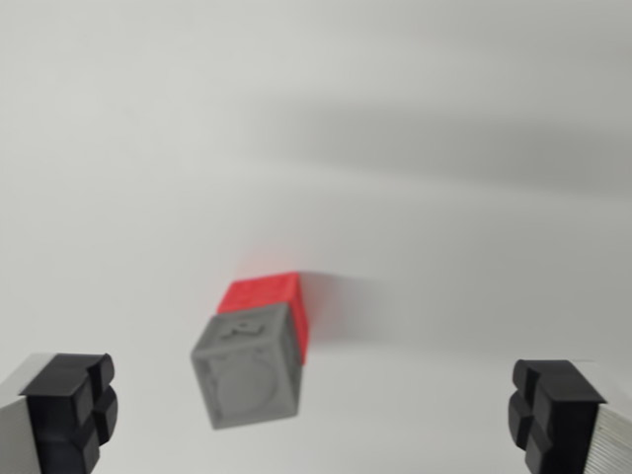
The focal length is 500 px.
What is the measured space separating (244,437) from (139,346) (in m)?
0.120

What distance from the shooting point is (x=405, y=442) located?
43.3 centimetres

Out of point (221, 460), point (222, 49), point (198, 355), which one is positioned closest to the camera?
point (198, 355)

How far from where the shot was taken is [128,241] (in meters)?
0.388

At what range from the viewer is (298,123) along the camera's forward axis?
360 millimetres

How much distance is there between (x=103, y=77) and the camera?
35.5 centimetres

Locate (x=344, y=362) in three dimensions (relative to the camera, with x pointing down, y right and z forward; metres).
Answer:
(0.102, 0.016, 0.412)

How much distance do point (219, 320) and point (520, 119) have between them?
9.90 inches

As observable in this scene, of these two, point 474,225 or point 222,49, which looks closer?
point 222,49

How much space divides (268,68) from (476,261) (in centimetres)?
21.0

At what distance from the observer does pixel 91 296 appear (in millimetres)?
402

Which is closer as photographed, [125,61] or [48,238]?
[125,61]

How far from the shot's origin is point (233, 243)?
38.6 centimetres

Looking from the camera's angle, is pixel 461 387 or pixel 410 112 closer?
pixel 410 112

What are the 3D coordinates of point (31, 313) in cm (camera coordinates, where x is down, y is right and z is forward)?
(6.0, -23.7, 40.7)

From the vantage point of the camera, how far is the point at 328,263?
0.388 metres

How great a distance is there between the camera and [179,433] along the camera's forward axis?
0.435 meters

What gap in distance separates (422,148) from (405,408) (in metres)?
0.217

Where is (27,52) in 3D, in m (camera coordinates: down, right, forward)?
(-0.130, -0.208, 0.352)

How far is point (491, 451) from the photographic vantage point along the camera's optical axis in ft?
1.422

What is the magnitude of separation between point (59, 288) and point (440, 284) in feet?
0.989

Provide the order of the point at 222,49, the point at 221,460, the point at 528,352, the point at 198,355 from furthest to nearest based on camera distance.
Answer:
the point at 221,460 → the point at 528,352 → the point at 222,49 → the point at 198,355

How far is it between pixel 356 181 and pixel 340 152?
0.080ft
